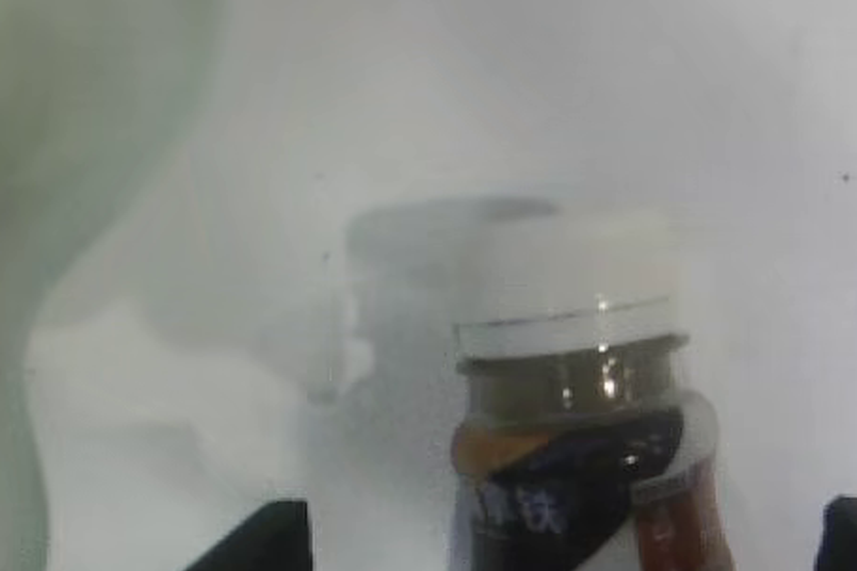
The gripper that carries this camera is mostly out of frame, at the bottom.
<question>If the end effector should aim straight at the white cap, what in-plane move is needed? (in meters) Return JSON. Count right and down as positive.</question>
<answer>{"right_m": -0.002, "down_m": -0.036}</answer>
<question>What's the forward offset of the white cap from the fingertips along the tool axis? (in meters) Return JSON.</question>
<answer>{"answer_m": 0.010}</answer>
